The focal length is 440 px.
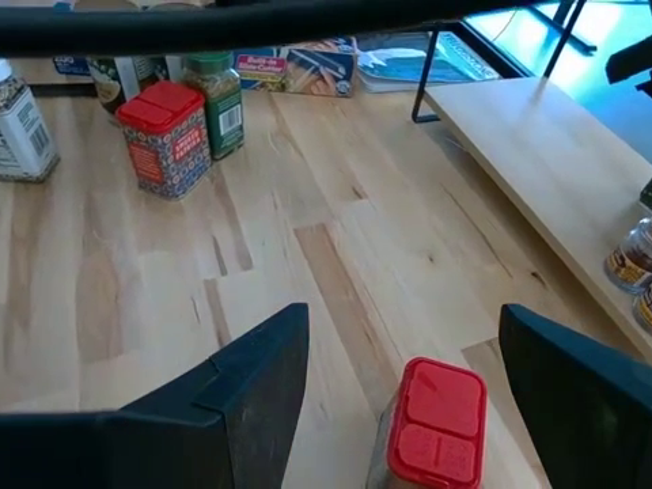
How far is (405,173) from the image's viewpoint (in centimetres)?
48.1

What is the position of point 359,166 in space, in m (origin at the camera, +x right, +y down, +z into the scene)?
(0.038, -0.086, 0.481)

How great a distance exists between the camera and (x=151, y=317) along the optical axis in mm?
342

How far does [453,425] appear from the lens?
222 millimetres

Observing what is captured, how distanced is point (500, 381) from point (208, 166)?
1.097 ft

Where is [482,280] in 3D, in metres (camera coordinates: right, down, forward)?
(0.145, 0.033, 0.391)

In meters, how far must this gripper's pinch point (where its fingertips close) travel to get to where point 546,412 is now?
0.038

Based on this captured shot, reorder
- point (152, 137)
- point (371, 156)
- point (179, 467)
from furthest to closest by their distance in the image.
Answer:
point (371, 156), point (152, 137), point (179, 467)

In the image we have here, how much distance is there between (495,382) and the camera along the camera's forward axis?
0.328 meters

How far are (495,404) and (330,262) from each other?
0.176 m

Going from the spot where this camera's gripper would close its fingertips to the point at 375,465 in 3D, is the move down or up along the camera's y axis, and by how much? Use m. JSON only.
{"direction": "down", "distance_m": 0.116}

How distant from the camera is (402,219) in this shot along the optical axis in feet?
1.421

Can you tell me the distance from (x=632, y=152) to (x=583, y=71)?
8.785 ft

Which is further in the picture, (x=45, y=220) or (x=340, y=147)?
(x=340, y=147)

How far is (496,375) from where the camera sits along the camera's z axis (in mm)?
332

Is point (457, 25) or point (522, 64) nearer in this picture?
point (522, 64)

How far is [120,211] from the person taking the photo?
1.341ft

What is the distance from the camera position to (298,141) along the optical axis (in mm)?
499

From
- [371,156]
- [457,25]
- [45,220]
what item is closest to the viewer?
[45,220]

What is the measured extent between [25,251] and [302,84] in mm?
346

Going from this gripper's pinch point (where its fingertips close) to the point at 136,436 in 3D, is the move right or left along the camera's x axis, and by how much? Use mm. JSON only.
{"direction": "left", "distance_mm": 38}

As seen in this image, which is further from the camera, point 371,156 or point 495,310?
point 371,156

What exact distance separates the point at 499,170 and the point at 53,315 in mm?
404

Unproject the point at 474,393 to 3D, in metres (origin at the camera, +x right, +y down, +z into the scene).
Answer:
(0.082, 0.082, 0.235)

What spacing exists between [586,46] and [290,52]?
310.7 cm

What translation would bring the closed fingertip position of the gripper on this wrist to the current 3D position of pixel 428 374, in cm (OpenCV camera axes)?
(3.7, 5.3, 13.2)

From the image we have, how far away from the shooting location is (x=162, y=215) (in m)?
0.409
